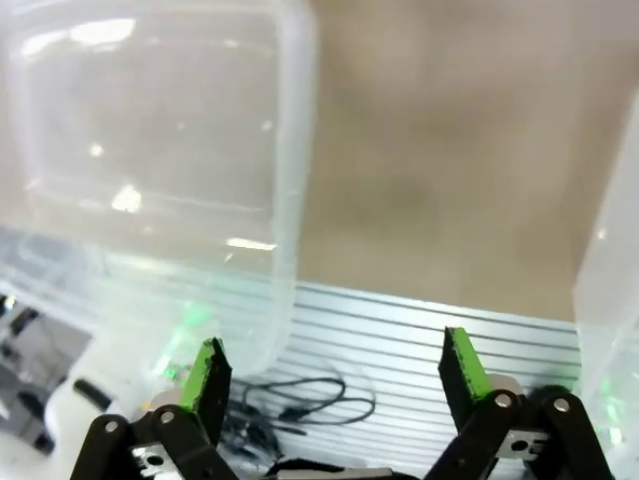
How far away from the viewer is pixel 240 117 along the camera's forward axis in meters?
0.232

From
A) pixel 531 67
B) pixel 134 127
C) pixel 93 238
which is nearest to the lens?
pixel 531 67

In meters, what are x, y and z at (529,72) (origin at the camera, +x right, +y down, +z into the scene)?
(0.113, -0.091, 0.176)

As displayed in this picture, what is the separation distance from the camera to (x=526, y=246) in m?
0.230

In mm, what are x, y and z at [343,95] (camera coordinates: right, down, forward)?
(13, -82, 211)

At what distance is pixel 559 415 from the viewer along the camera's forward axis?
0.270 ft

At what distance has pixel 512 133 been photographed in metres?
0.197

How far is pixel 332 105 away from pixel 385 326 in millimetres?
341

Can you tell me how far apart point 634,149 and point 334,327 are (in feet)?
1.350

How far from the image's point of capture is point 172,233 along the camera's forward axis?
296 mm

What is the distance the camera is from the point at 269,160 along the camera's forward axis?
0.244 m

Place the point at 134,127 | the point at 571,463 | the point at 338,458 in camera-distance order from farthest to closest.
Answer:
the point at 338,458, the point at 134,127, the point at 571,463

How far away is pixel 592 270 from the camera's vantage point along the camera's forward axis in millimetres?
225

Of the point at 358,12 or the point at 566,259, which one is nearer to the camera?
the point at 358,12

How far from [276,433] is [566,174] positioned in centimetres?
67.0

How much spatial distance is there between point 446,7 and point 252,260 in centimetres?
21.5

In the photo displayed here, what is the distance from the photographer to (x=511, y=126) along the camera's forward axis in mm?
195

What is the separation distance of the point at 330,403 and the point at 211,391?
53.8cm

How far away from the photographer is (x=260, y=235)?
0.908 feet

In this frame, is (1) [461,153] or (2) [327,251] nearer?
(1) [461,153]

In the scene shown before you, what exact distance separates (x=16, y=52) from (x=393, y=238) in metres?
0.357

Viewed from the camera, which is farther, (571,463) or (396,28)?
(396,28)

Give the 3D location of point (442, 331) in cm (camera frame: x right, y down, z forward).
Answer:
(15.7, 11.6, 47.4)
